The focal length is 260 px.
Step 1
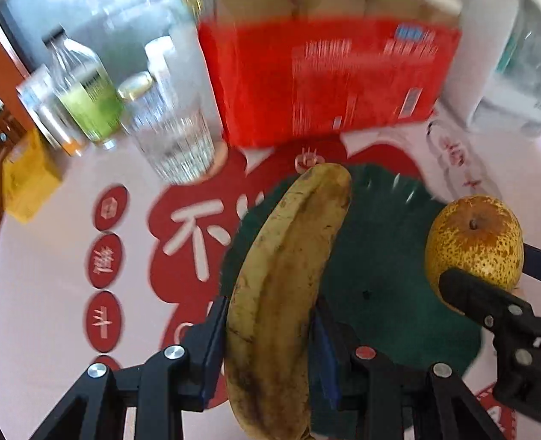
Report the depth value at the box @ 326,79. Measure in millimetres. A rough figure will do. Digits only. 205
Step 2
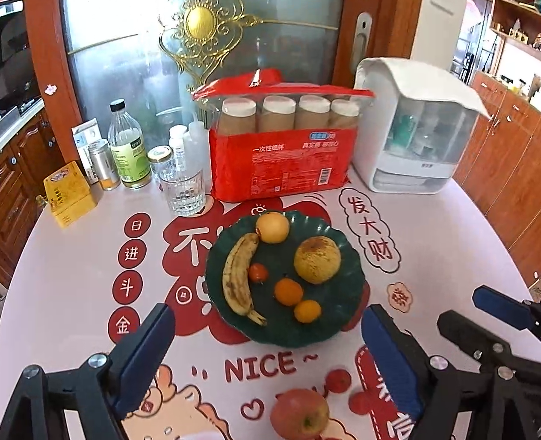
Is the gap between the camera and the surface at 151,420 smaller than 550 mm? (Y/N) Y
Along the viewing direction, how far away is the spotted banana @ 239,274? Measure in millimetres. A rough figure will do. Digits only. 348
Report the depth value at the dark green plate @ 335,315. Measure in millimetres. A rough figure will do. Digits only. 335
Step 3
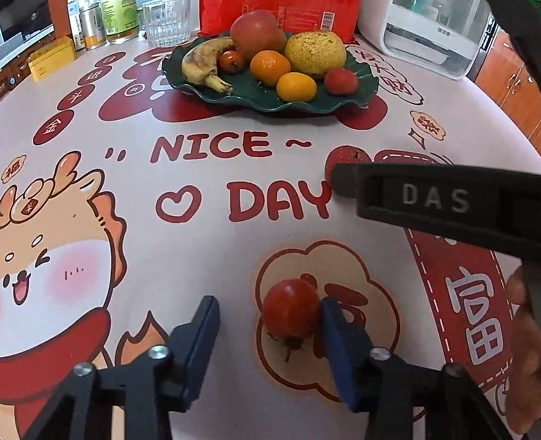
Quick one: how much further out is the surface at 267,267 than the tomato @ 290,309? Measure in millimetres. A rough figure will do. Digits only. 30
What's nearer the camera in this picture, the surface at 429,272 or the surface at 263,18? surface at 429,272
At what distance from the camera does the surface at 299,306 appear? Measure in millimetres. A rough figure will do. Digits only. 107
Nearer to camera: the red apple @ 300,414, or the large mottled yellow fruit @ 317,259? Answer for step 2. red apple
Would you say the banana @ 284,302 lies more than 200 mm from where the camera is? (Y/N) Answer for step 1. N
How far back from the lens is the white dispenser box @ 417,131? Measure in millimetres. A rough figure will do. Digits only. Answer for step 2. 458
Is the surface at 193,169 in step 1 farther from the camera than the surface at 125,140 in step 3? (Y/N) Y
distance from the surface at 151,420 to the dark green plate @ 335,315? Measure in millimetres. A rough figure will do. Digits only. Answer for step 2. 283
